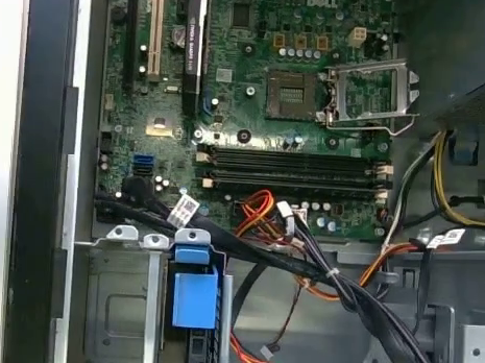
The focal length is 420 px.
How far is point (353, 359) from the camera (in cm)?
36.1
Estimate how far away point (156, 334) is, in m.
0.207
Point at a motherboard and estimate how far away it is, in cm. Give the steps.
Pixel: (290, 113)
Endpoints: (103, 95), (397, 116)
Size in the image = √((397 − 103)² + (116 − 95)²) = 295 px
Physical size ≈ 23.8 cm
Distance = focal length × physical size / size in the image = 420 × 23.8 / 295 = 33.9 cm
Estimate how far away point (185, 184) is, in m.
0.345
